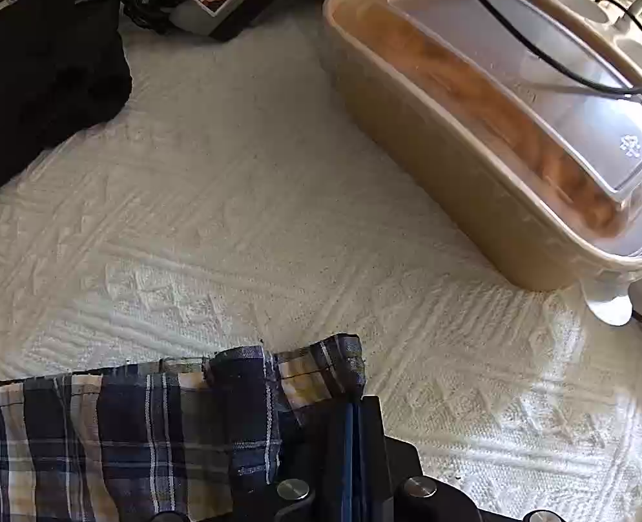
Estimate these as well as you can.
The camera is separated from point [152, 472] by 10 cm.
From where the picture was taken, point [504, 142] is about 11 cm away.
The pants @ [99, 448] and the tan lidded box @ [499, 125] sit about 17 cm from each other.
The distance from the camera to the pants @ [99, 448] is 11 cm.
